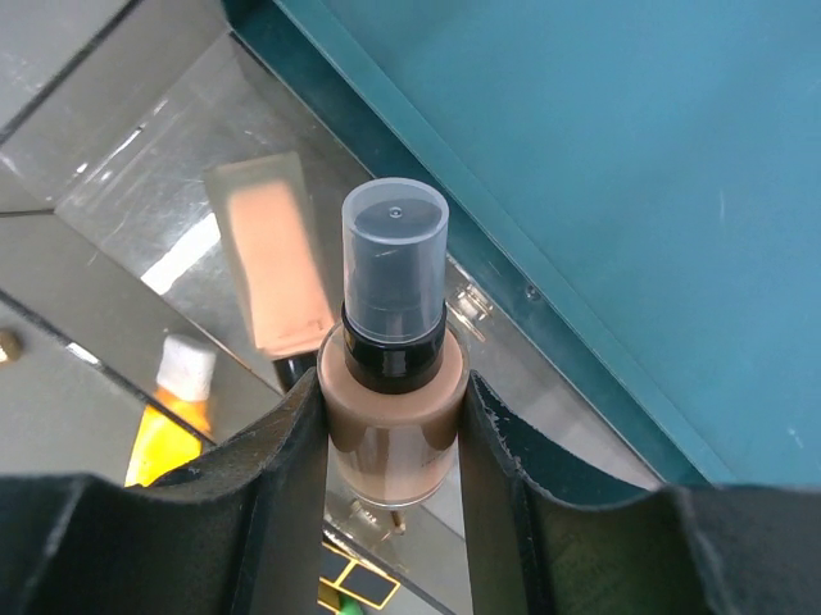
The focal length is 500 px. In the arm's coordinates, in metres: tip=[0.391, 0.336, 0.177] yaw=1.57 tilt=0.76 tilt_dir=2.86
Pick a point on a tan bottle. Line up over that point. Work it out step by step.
Tan bottle: pixel (391, 361)
Where the gripper would land: (397, 379)
Offset right in the image: about -0.010 m
Offset up in the image: about 0.015 m
Image right, in the arm's axes = (cos(yaw), sin(yaw)) = (cos(1.57), sin(1.57)) = (0.001, 1.000)
Image up, in the arm's axes = (-sin(yaw), cos(yaw)) = (-1.000, 0.001)
Move = offset right * image right + offset up * image up = -0.010 * (0.001, 1.000) + 0.015 * (-1.000, 0.001) = (-0.015, -0.010) m
New position = tip + move = (0.391, 0.336) + (-0.015, -0.010) = (0.376, 0.326) m
Distance to move = sqrt((-0.015)^2 + (-0.010)^2) = 0.018 m
Already lined up (within 0.02 m)? 0.018 < 0.02, so yes
